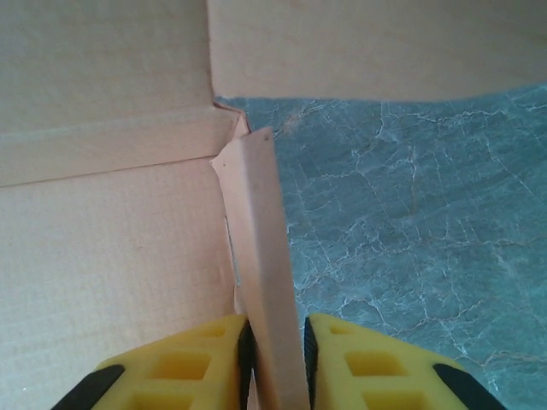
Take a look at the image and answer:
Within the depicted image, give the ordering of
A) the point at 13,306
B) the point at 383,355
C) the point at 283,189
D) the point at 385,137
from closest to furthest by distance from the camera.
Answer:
the point at 383,355 < the point at 13,306 < the point at 385,137 < the point at 283,189

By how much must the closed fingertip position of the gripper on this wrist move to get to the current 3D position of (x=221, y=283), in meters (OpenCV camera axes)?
(-0.020, -0.007, 0.024)

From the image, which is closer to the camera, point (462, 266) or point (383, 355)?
point (383, 355)

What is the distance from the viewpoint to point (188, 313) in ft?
0.385

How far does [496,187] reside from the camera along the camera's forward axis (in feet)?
0.564

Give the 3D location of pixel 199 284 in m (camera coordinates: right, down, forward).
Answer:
(-0.027, 0.029, 0.116)

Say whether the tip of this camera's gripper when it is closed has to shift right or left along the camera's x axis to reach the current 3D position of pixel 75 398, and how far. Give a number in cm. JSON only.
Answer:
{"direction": "left", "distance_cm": 3.3}

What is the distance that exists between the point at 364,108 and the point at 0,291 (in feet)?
0.652

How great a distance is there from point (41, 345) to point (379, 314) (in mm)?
159

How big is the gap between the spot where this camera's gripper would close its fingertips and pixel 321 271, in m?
0.119

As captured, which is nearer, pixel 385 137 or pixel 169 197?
pixel 169 197

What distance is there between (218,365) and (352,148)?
0.172m

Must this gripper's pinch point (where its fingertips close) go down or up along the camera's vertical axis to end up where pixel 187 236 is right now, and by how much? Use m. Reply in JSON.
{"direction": "up", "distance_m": 0.023}

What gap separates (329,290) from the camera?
205 millimetres

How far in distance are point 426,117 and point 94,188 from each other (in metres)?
0.174

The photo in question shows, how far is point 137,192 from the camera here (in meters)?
0.117

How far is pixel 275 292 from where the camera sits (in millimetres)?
63

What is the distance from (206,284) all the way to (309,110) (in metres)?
0.152

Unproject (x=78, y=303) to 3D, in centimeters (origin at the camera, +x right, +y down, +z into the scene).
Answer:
(-6.7, 3.4, 11.1)

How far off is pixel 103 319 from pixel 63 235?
32 millimetres

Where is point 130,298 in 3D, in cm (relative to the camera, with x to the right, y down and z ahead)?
(-5.0, 3.3, 11.4)

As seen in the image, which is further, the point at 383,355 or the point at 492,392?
the point at 492,392

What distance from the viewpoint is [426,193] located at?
0.187 m

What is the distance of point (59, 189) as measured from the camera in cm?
11.5

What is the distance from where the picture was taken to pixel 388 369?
0.227ft

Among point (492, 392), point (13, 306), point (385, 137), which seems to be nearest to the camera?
point (13, 306)

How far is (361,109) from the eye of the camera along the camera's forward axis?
212 millimetres
